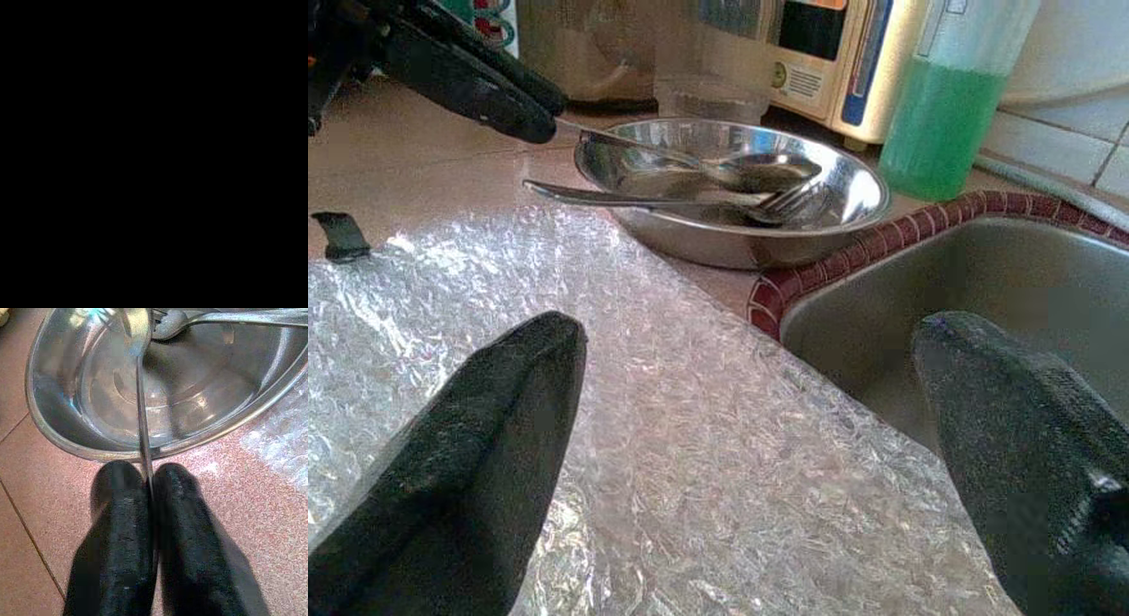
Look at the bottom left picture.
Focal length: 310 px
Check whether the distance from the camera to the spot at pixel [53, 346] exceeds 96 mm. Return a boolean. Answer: True
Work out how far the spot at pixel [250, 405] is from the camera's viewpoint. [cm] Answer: 11.6 cm
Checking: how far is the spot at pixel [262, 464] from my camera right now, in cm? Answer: 13.0 cm
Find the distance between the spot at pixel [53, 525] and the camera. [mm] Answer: 169 mm
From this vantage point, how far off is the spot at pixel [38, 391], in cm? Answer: 17.0 cm
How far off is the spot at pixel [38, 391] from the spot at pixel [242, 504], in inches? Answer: 4.9 in
